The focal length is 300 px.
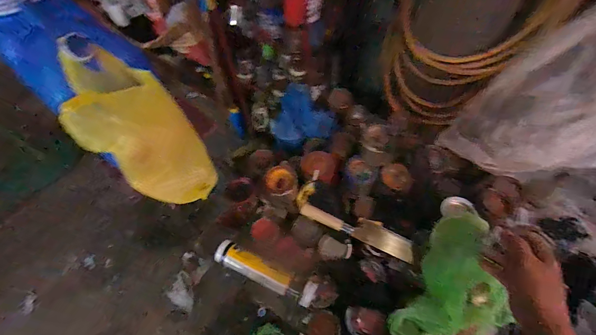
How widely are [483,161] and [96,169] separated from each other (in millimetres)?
925

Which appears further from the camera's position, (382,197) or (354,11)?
(354,11)

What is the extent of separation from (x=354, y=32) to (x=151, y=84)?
878mm

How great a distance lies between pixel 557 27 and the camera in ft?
2.26

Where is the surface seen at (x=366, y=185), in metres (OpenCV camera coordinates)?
(0.160, 0.042, 0.691)

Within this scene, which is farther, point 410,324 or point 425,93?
point 425,93

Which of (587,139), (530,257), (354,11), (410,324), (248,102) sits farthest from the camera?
(248,102)

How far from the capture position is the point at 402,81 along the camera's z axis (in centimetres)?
97.4

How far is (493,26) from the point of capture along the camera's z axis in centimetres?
76.7

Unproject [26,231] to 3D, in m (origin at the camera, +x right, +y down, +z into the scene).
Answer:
(-0.594, 0.139, 0.648)

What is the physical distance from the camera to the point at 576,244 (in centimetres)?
61.7

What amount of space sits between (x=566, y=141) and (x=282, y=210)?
2.120 feet

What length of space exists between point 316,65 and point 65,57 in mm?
919

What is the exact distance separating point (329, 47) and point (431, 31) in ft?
1.35

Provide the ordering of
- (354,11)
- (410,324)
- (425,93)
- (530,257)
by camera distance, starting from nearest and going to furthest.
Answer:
(530,257), (410,324), (425,93), (354,11)

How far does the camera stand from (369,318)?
1.924 feet

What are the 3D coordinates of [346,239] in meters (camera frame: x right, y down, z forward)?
(0.107, 0.157, 0.646)

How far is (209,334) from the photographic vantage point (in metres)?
1.30

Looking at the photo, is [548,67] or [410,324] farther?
[548,67]

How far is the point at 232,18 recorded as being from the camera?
1.13 m

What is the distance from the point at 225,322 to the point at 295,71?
1132mm

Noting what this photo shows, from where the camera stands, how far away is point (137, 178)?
0.41 metres

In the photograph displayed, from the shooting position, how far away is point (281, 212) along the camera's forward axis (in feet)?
2.27
